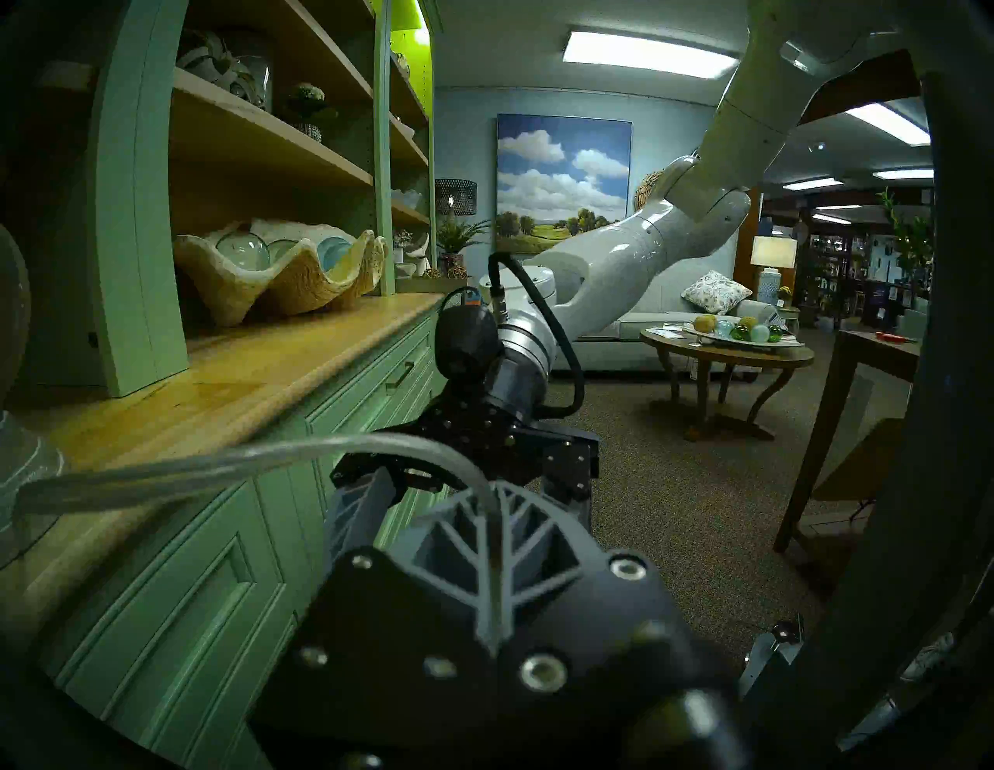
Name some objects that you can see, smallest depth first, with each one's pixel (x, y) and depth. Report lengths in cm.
1. giant clam shell bowl: [293, 268], 60.7 cm
2. glass ball: [247, 250], 61.3 cm
3. glass ball: [277, 248], 67.7 cm
4. glass ball: [331, 250], 84.0 cm
5. round wooden coffee table: [788, 359], 158.3 cm
6. white sofa: [618, 347], 276.0 cm
7. patterned throw pillow: [715, 292], 285.6 cm
8. white table lamp: [772, 253], 285.6 cm
9. green potted plant: [452, 236], 291.3 cm
10. black lamp: [453, 196], 306.6 cm
11. landscape painting: [559, 179], 313.0 cm

